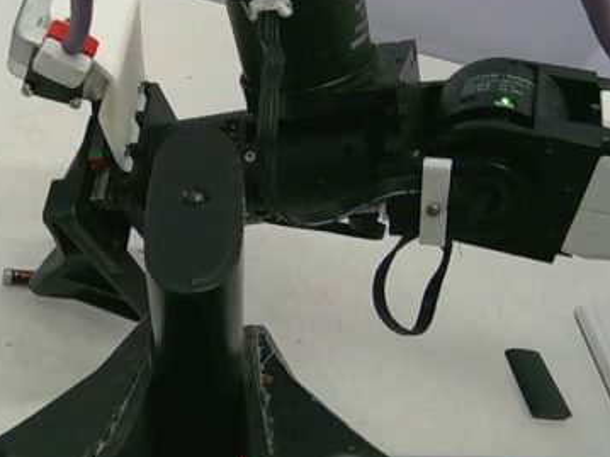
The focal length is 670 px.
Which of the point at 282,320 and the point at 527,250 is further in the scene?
the point at 282,320

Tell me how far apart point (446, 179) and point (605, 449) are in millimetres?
414

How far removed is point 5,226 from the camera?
0.425 m

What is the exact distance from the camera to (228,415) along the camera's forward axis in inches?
3.53

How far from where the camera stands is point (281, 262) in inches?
20.82

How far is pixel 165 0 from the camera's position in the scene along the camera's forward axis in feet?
2.268

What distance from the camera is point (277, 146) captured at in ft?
0.955

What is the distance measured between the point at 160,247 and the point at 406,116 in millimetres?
205

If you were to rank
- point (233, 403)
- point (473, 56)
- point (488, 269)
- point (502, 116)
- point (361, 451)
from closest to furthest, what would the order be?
point (361, 451) < point (233, 403) < point (502, 116) < point (488, 269) < point (473, 56)

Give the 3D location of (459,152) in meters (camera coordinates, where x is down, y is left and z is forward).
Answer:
(-0.029, -0.059, 0.269)

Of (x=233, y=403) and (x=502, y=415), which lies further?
(x=502, y=415)

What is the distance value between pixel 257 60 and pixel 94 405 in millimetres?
204

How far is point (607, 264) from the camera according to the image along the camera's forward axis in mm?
768

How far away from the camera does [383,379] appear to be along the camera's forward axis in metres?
0.502

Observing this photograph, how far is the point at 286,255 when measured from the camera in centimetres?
53.5

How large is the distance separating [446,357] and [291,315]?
14.0 centimetres

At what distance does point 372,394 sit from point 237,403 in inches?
15.92

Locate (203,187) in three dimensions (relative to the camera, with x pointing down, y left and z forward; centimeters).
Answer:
(-0.6, 1.5, 9.7)

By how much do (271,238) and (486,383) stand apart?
0.210 meters

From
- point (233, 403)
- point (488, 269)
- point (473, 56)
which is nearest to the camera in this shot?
point (233, 403)

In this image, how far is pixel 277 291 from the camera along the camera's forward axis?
506 millimetres

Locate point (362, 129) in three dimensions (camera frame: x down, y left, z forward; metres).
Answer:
(-0.041, -0.023, 0.284)

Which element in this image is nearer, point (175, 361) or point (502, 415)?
point (175, 361)
